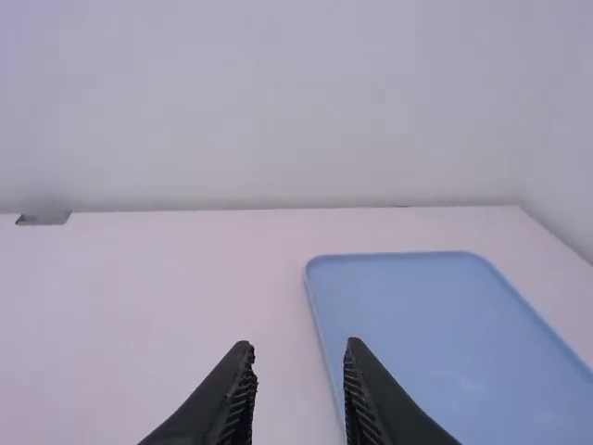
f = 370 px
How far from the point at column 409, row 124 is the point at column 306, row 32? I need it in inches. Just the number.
8.5
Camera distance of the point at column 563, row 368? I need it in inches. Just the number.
15.1
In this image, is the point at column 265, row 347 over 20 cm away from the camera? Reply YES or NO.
YES
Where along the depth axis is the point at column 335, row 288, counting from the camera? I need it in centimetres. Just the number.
45.5
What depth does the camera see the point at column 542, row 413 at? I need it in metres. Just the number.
0.340
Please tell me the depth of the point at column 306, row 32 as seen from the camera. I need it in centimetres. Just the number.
48.7
